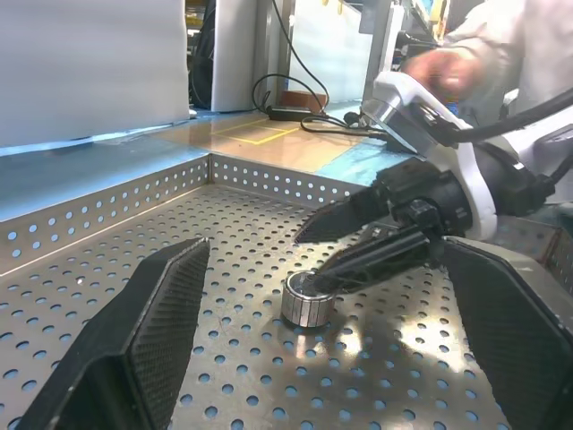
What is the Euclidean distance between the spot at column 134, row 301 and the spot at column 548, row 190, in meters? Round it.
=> About 0.23 meters
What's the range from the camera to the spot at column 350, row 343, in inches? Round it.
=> About 9 inches
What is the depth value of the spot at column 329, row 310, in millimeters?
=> About 230 millimeters
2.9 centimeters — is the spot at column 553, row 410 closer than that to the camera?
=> No
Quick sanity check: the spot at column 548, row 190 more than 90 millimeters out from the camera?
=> Yes
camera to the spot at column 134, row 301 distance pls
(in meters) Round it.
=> About 0.07 meters
